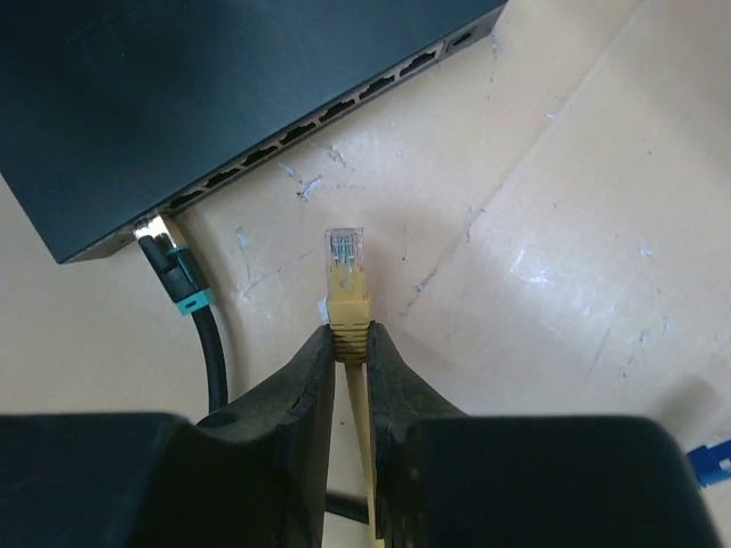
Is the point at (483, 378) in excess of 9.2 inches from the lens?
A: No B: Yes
A
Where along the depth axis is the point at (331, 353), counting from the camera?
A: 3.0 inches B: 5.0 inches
B
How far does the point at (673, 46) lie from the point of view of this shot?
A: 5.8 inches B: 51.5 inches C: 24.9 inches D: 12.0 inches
A
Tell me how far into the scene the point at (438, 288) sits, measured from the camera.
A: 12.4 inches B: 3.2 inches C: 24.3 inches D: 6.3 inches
D
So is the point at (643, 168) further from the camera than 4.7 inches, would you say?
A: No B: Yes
B
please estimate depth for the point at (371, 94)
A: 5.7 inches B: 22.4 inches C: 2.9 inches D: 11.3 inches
A
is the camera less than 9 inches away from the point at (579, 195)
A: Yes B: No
A
